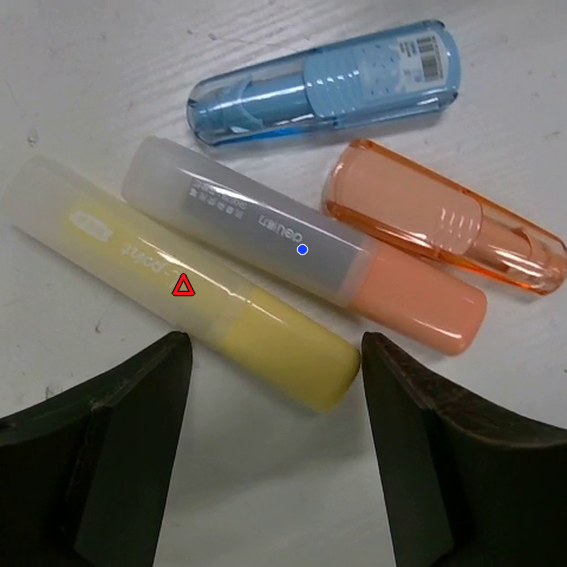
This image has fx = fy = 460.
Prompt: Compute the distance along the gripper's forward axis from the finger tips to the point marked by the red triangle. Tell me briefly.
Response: The point marked by the red triangle: 0.8 centimeters.

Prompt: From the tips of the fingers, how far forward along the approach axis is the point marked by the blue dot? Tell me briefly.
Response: Roughly 1.6 centimeters ahead of the tips.

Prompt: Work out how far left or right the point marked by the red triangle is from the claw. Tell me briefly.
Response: From here, 2.7 centimeters to the left.

